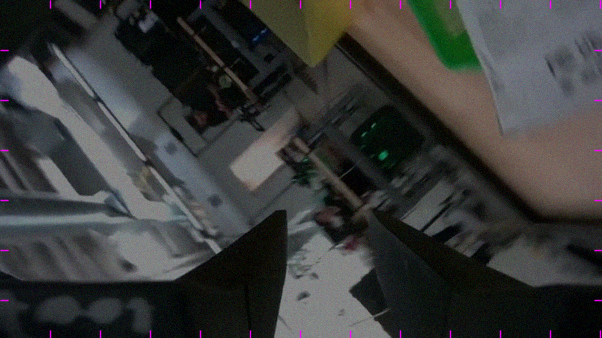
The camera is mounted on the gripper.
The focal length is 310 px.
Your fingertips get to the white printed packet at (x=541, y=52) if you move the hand 3.6 inches to the right, 2.4 inches up and 1.6 inches forward.
